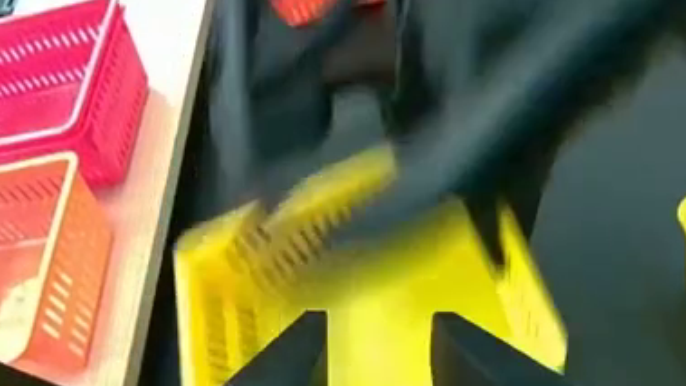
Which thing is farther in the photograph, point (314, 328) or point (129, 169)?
point (129, 169)

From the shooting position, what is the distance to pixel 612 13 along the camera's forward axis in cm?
13.8

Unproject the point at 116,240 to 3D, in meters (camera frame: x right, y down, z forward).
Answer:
(-0.134, 0.028, 0.341)

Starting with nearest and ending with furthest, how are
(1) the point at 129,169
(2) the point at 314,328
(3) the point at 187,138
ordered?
(2) the point at 314,328
(1) the point at 129,169
(3) the point at 187,138

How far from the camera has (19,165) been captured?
311 millimetres

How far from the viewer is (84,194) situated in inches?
12.20

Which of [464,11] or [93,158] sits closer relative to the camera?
[464,11]

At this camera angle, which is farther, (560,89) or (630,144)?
(630,144)

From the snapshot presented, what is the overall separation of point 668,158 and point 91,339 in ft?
1.07

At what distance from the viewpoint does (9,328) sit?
34.5cm

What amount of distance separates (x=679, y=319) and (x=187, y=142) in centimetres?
32.5

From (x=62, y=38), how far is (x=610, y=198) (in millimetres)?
354

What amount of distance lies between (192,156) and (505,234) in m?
0.26

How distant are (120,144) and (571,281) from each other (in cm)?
27.2

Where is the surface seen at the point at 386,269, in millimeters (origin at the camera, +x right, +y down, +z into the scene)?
(24, 43, 325)

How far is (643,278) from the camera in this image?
293 mm

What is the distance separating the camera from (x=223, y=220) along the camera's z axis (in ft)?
1.23

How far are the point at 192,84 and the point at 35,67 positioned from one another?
111mm

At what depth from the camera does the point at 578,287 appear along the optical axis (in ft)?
0.98

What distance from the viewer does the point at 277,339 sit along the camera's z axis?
87 millimetres

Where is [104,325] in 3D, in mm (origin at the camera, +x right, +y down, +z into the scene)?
(-130, 72, 310)

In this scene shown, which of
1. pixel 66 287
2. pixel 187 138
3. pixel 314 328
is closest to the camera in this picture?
pixel 314 328

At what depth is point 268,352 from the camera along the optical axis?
83 mm
